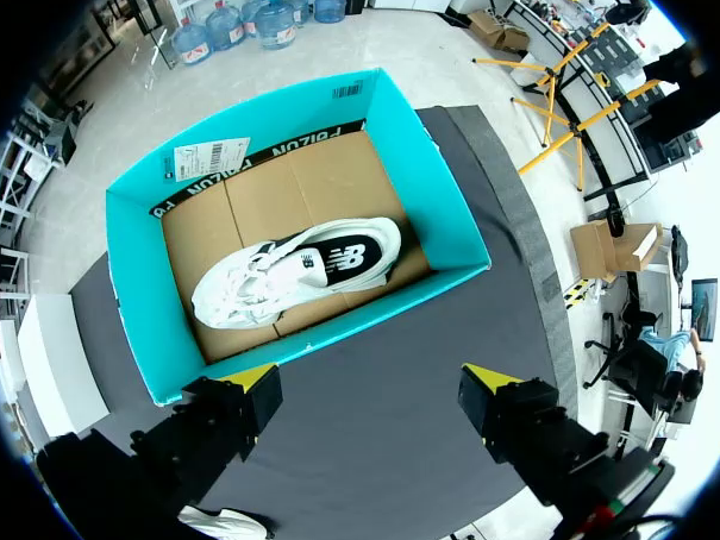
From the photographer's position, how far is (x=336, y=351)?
35.8 centimetres

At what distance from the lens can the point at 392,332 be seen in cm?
37.1

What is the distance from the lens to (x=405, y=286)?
14.53 inches

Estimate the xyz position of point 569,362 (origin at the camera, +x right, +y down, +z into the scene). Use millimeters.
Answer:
(505, 221, 415)

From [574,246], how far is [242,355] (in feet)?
6.718

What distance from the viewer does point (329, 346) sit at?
0.358m

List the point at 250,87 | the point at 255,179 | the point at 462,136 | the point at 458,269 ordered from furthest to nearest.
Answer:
1. the point at 250,87
2. the point at 462,136
3. the point at 255,179
4. the point at 458,269

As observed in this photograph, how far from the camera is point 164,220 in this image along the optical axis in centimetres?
33.1

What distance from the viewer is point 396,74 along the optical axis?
1.299 meters

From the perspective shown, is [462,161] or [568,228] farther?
[568,228]

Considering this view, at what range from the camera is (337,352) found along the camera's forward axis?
14.11 inches

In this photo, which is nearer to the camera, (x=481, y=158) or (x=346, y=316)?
(x=346, y=316)

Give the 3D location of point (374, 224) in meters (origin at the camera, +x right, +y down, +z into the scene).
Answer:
(0.016, -0.052, 0.278)

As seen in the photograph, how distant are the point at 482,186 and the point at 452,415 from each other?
0.431 m

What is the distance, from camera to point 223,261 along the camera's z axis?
1.000 feet

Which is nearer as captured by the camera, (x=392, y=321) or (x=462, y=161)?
(x=392, y=321)

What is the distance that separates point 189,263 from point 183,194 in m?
0.114

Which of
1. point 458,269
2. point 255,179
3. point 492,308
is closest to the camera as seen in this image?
point 458,269

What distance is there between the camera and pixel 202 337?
1.076 ft

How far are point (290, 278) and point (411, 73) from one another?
70.27 inches

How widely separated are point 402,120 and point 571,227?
1878mm

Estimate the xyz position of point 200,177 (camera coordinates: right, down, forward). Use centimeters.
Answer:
(-24.5, -14.2, 30.7)

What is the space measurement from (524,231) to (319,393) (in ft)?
1.581
